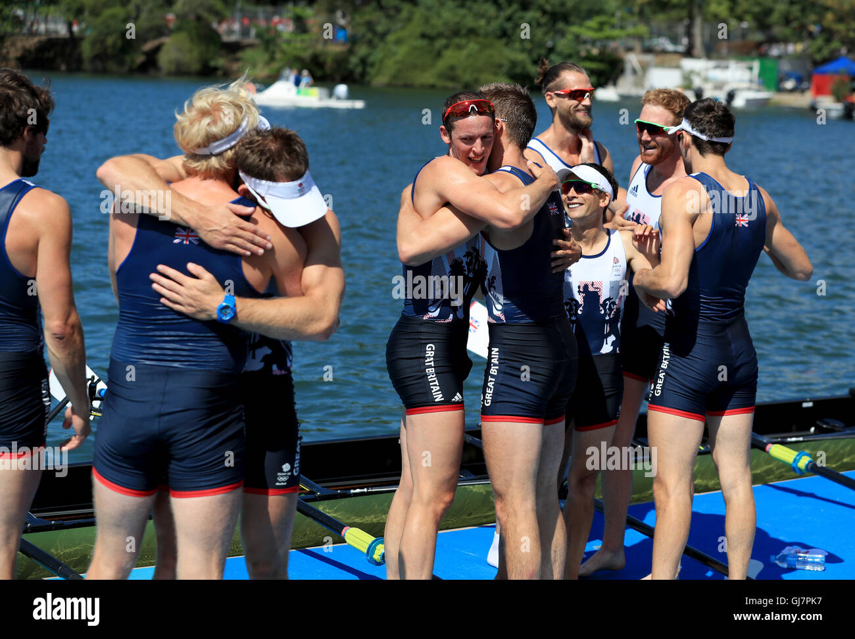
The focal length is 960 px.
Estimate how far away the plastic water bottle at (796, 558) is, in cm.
514.1
